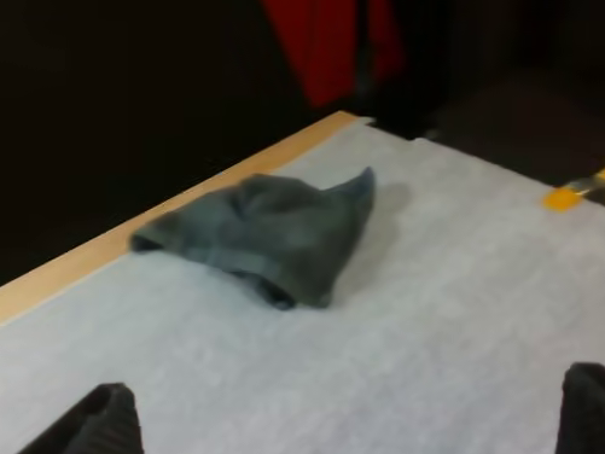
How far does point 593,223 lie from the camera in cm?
66.9

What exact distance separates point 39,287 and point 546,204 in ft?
1.535

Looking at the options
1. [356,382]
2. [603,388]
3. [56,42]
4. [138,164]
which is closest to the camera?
[603,388]

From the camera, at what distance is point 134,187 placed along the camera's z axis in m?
1.034

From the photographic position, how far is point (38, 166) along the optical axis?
36.35 inches

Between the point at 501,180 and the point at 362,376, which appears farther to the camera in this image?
the point at 501,180

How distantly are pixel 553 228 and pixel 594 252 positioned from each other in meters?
0.045

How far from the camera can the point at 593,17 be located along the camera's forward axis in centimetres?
119.2

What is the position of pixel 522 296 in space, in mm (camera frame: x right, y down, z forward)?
(179, 57, 598)

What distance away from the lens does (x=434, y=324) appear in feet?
1.902

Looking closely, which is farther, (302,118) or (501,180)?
(302,118)

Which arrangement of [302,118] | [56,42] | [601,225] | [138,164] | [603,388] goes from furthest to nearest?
[302,118]
[138,164]
[56,42]
[601,225]
[603,388]

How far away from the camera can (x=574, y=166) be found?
42.48 inches

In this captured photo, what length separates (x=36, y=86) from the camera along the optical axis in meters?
0.876

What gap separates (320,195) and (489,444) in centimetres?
27.0

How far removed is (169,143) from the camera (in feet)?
3.416

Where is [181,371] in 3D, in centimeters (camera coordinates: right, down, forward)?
(-9.1, 10.9, 55.5)

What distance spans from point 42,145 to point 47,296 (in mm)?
339

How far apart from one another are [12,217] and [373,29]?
648mm

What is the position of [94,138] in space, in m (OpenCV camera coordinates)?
(-0.267, -0.114, 0.959)

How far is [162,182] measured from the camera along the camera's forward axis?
1.065m

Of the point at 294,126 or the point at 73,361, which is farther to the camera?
the point at 294,126

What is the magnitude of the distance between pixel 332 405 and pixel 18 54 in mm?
567
